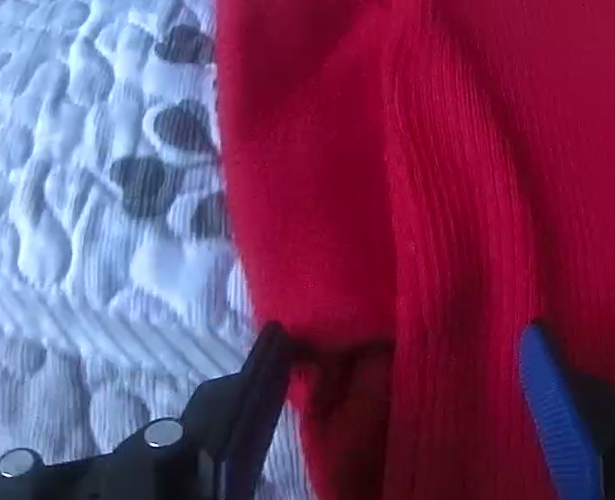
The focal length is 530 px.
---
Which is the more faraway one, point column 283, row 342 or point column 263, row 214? point column 263, row 214
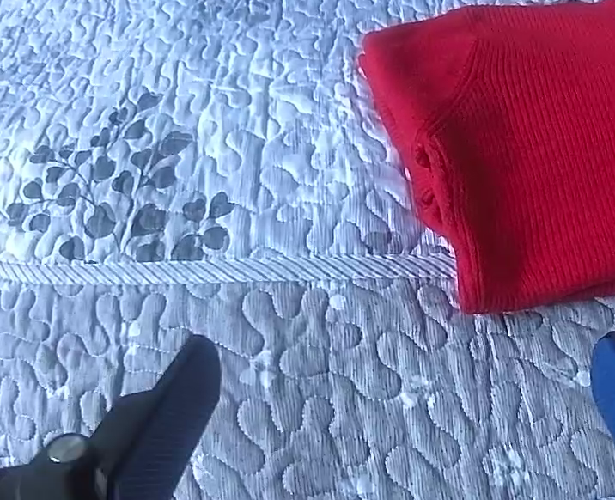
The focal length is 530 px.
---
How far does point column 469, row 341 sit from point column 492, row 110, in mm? 147mm
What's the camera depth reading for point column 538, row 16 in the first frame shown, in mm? 186mm
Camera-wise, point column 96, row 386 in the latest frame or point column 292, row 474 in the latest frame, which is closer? point column 292, row 474 in the latest frame
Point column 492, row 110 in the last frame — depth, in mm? 313mm
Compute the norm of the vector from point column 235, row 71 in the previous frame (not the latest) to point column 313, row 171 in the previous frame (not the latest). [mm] 43mm
